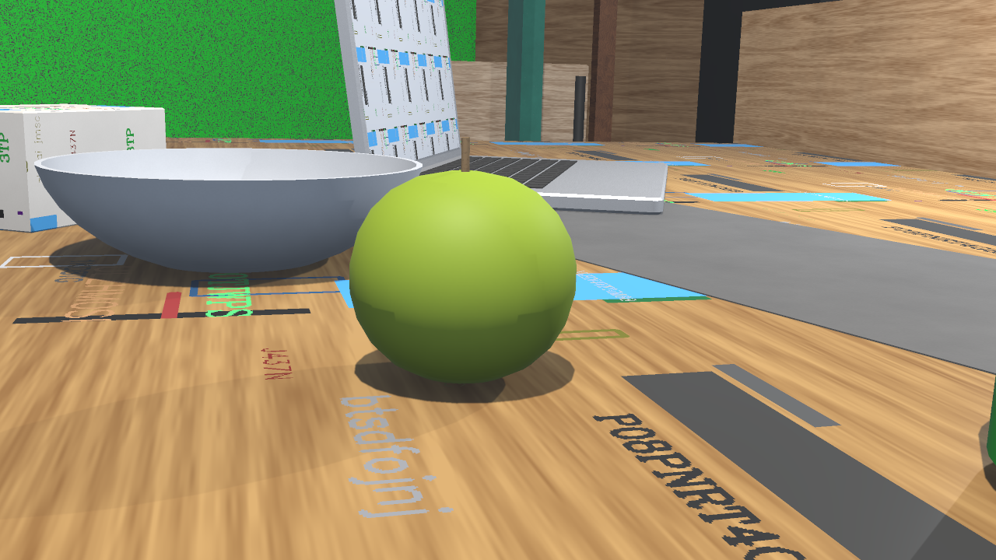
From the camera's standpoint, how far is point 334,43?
3212 mm

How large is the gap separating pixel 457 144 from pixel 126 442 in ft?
2.598

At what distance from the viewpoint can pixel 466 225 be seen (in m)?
0.272

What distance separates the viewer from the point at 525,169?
34.55 inches

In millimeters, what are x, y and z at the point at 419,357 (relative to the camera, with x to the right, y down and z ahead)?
(-22, 22, 281)

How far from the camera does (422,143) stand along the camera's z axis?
878mm

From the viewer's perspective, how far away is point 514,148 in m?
1.330

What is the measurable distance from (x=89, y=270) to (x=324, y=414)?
9.26 inches

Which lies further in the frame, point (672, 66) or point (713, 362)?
point (672, 66)

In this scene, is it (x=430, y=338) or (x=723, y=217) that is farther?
(x=723, y=217)

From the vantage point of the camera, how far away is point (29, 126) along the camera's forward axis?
1.789 ft

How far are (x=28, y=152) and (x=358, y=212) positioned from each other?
224 millimetres

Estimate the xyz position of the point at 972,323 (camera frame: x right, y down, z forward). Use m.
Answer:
(0.188, 0.017, 0.396)

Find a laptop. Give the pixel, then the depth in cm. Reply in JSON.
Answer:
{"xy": [424, 114], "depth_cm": 89.3}

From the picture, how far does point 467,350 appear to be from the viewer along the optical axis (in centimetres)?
27.6

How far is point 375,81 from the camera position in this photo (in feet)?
2.482

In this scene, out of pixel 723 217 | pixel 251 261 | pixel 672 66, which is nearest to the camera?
pixel 251 261

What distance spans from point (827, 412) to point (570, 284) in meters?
0.081
